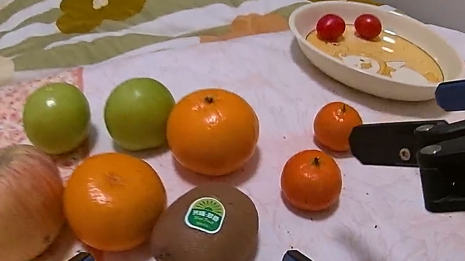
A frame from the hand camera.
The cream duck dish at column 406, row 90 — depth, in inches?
~10.2 in
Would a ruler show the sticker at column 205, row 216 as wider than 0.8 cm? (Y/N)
Y
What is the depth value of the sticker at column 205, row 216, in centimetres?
~17.3 cm
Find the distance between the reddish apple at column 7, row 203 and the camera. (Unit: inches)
~6.6 in
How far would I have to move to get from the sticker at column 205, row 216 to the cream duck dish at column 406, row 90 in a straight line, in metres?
~0.216 m
